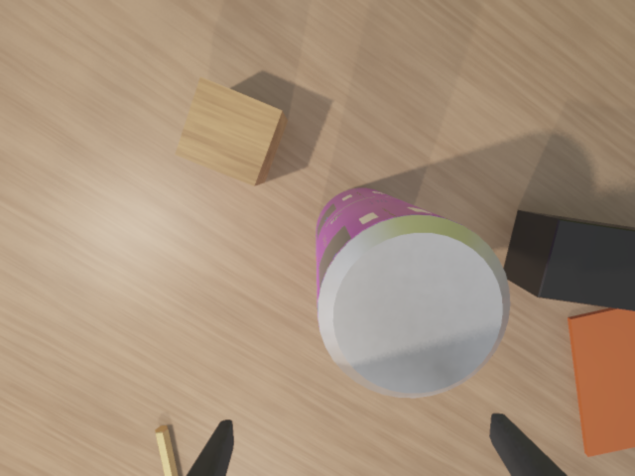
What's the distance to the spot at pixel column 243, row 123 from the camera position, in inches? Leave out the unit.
7.2
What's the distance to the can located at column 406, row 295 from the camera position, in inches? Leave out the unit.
4.0
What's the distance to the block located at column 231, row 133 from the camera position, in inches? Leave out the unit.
7.2
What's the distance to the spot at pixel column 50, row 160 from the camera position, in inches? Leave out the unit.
8.9
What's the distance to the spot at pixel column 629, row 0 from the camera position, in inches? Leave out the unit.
8.3
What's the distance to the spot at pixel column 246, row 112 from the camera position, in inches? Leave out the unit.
7.2
